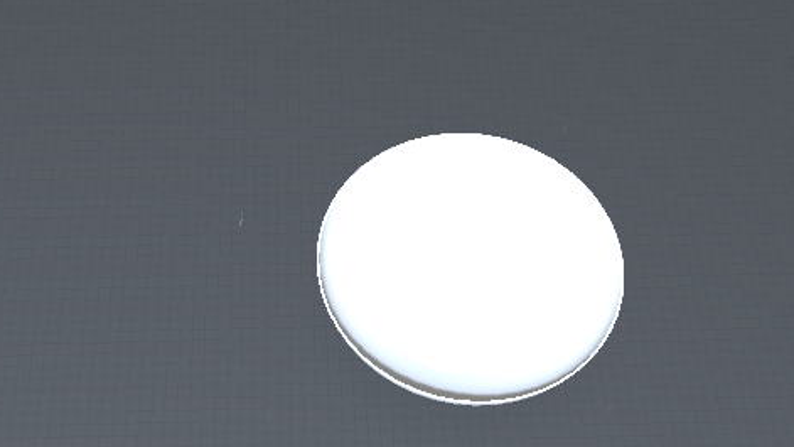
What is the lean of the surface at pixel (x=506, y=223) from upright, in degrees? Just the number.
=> 49
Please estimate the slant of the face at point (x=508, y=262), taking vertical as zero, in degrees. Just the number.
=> 90
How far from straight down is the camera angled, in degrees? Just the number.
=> 31
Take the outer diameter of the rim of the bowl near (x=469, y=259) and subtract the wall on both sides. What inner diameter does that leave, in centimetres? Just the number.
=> 20.1
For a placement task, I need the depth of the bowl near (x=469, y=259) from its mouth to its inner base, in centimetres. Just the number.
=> 5.4
